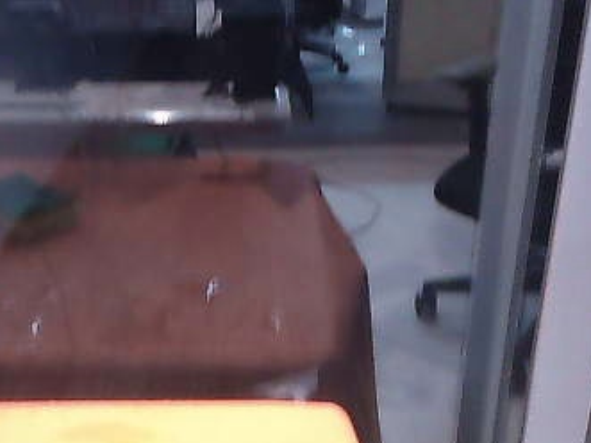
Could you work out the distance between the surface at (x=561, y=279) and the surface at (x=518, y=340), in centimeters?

Estimated: 13.1 centimeters.

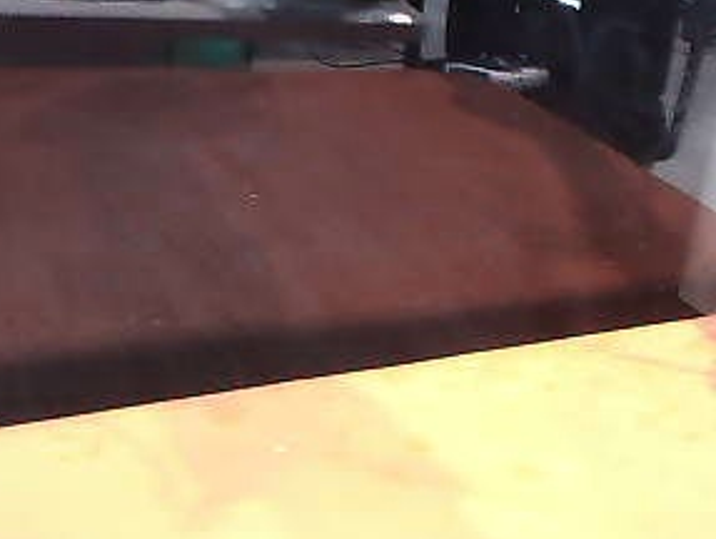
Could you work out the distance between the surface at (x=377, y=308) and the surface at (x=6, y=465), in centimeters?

Estimated: 24.4 centimeters.

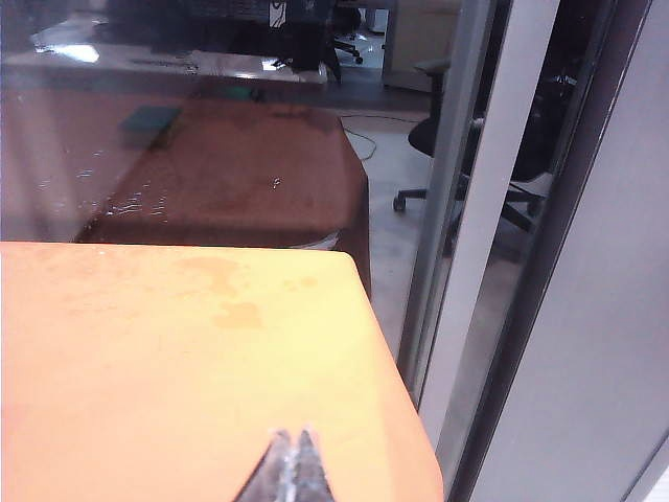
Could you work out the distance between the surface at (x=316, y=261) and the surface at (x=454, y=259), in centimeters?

Estimated: 14.2 centimeters.

